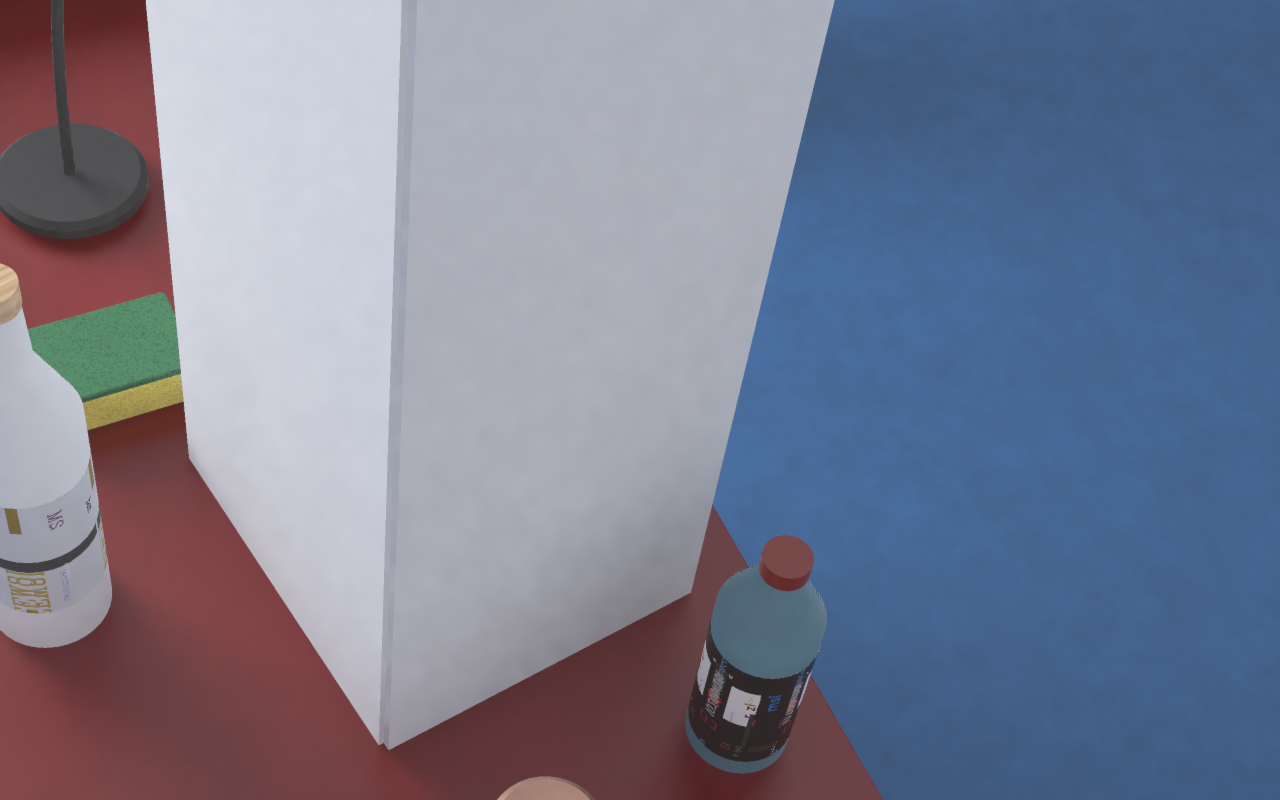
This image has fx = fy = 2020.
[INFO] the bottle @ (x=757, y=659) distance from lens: 3.9 ft
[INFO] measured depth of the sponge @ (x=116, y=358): 4.5 ft
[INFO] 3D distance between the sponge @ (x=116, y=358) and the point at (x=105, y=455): 0.2 ft
